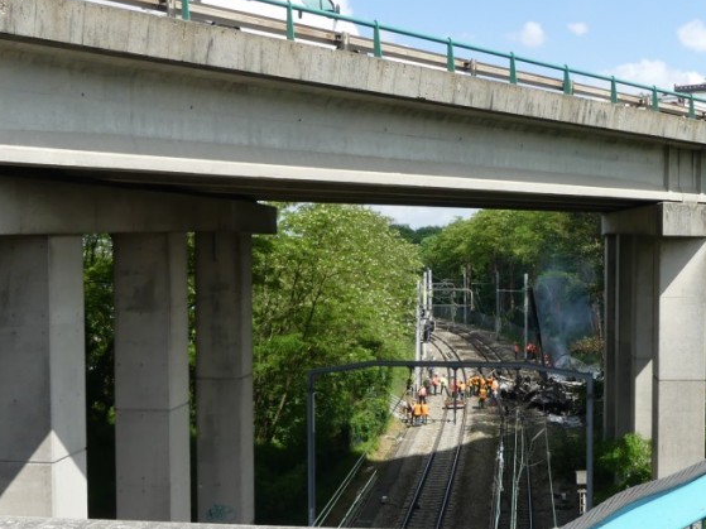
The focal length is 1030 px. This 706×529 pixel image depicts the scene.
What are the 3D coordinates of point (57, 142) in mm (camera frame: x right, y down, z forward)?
(-3440, -1425, 12424)

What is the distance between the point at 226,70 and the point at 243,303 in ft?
34.2

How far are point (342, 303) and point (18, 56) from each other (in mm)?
23505

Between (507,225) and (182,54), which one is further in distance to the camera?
(507,225)

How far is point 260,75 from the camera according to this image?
1349cm

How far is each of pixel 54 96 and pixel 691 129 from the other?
528 inches

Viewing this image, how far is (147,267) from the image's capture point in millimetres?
19246

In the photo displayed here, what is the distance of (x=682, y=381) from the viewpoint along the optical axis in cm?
2204

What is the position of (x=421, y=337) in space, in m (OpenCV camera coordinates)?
(3.81, 4.08, 57.01)

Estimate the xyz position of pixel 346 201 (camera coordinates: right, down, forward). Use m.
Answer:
(-0.13, -1.46, 24.04)

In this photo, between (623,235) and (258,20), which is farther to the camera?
(623,235)

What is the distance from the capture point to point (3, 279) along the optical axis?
14.4m

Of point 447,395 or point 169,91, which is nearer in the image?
point 169,91

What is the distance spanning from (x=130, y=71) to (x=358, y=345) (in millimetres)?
24327

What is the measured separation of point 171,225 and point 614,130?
8.39 meters

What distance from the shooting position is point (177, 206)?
1945cm

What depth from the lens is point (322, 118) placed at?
1496 centimetres

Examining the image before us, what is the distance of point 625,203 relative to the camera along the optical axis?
23.0m

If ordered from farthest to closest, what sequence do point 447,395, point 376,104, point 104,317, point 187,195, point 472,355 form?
point 472,355, point 447,395, point 104,317, point 187,195, point 376,104

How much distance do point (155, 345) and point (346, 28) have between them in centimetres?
705

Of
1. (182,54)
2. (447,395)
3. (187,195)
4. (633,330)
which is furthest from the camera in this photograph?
(447,395)

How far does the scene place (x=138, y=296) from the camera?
63.5 feet

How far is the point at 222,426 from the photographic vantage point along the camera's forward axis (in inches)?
891
